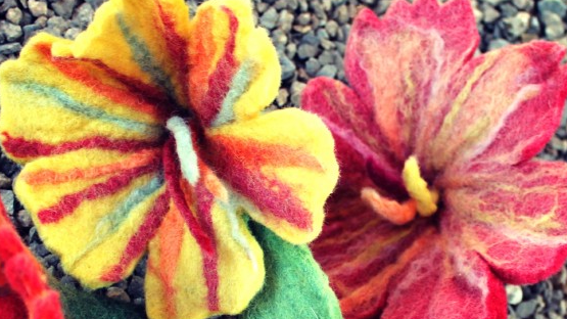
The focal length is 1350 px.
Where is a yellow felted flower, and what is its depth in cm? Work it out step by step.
Position in the image: (162, 146)
Edges: (43, 34), (263, 281)
Size in pixels = sqrt((263 - 43)^2 + (281 - 34)^2) = 331 px
True size ≈ 10.4 cm
Depth = focal length * true size / size in pixels = 1350 * 10.4 / 331 = 42.4 cm
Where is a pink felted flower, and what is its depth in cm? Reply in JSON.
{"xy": [443, 175], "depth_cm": 47.5}
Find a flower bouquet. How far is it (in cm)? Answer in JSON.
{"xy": [222, 245], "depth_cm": 42.5}
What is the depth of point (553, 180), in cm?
45.0
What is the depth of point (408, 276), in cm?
46.5
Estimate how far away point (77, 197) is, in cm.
42.6
